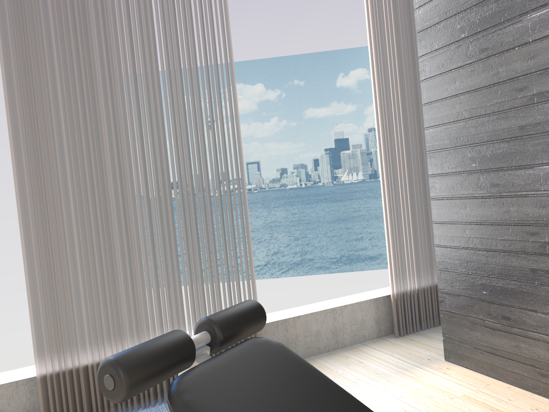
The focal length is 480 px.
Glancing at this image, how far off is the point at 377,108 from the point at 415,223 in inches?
31.1

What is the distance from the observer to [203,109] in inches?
1261

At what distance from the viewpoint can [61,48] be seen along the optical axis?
2.21 m

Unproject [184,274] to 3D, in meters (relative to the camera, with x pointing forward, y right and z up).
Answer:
(2.44, -0.46, -0.35)

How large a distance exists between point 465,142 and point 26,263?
6.98ft

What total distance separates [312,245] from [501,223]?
1174 inches

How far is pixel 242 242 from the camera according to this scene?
1268 inches

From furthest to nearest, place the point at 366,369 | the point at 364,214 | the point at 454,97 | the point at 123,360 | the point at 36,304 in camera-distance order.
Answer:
the point at 364,214, the point at 366,369, the point at 454,97, the point at 36,304, the point at 123,360

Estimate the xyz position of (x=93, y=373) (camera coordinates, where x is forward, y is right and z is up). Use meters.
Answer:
(2.27, -0.86, -0.80)

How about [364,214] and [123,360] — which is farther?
[364,214]

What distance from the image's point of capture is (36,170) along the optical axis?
218 centimetres

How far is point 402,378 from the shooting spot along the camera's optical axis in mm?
2414

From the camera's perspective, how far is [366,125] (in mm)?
31286

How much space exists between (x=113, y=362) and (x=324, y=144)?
1229 inches

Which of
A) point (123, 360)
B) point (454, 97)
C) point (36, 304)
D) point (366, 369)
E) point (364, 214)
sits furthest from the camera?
point (364, 214)

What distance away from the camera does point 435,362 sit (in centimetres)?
258

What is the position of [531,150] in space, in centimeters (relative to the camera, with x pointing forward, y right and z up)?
(201, 109, 23)

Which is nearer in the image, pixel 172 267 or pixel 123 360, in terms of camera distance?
pixel 123 360

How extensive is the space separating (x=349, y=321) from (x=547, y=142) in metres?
1.56

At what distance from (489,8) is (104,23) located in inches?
70.7

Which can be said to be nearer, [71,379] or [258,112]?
[71,379]

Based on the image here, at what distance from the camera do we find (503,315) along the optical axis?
2219 millimetres

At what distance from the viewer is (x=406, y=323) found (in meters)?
3.09
